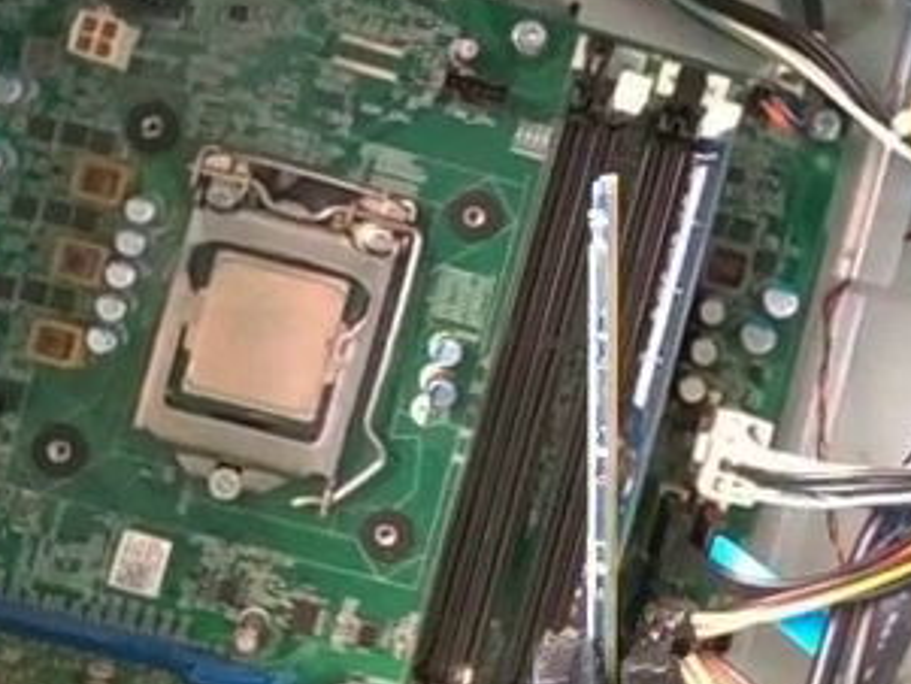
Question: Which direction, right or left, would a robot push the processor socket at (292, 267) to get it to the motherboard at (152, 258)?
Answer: left

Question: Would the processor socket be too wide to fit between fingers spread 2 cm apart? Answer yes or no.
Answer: yes

